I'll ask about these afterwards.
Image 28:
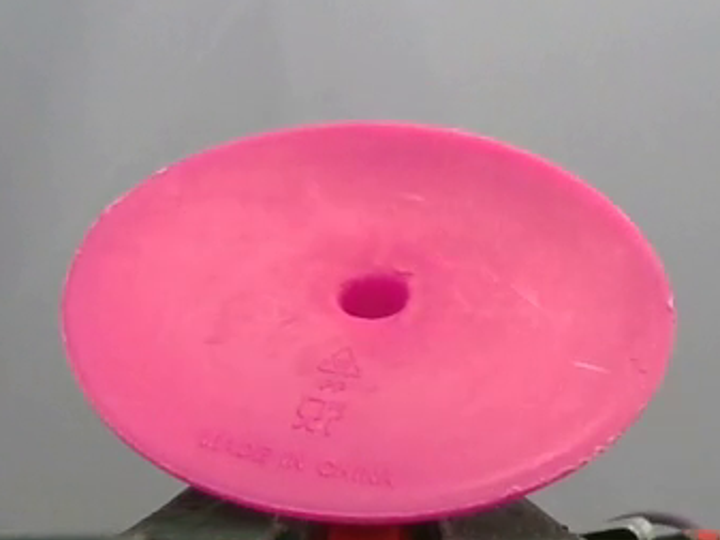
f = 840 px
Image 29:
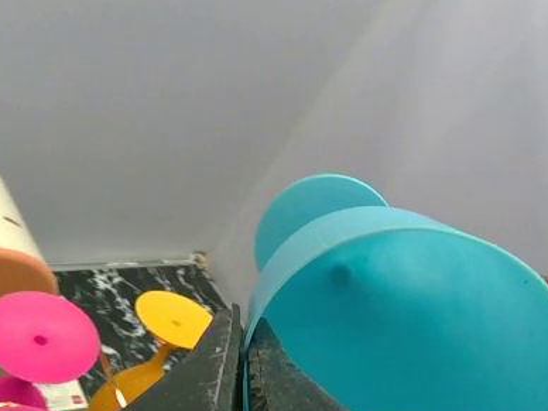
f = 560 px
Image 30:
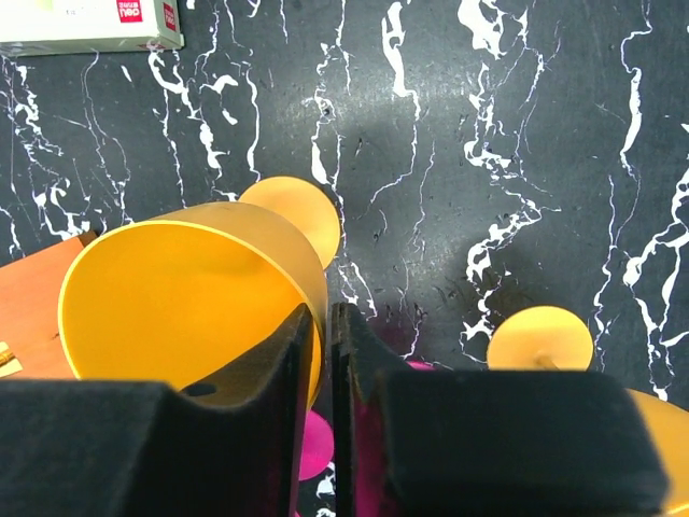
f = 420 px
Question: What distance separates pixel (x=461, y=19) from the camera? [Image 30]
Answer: about 247mm

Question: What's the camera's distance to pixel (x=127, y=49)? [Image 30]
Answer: about 251mm

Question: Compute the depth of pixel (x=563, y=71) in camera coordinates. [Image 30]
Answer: about 253mm

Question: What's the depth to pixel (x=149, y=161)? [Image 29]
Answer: about 921mm

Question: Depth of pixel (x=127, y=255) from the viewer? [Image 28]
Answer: about 108mm

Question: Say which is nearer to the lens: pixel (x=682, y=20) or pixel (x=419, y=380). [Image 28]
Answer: pixel (x=419, y=380)

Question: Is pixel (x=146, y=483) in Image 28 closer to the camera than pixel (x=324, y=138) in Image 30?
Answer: nope

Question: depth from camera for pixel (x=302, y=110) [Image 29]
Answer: about 1068mm

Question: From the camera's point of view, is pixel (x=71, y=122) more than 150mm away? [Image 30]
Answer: yep

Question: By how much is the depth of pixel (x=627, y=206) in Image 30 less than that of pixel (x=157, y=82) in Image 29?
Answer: 553mm

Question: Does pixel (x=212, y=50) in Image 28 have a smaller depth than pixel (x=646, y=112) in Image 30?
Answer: nope

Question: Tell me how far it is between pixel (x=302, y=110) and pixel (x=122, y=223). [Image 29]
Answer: about 398mm

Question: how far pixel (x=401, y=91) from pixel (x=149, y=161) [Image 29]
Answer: about 436mm

